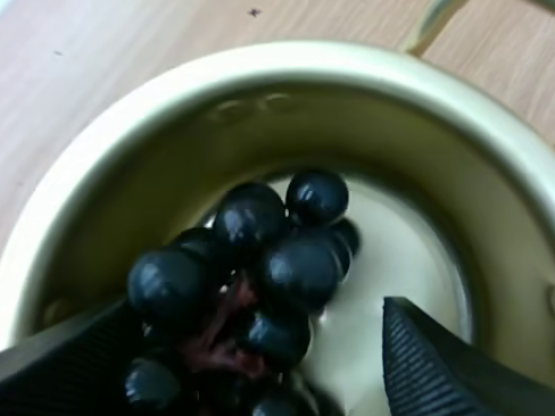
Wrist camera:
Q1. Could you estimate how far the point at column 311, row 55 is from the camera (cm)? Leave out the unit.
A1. 11.7

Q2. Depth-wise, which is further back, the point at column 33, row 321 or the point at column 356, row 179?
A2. point at column 356, row 179

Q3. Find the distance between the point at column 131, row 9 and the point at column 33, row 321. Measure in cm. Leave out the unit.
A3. 15.1

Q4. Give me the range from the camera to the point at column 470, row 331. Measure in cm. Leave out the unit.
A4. 16.6

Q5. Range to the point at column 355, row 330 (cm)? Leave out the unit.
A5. 17.7

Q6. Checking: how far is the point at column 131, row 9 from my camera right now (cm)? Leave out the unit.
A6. 21.0

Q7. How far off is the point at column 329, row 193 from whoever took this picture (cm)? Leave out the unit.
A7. 13.0

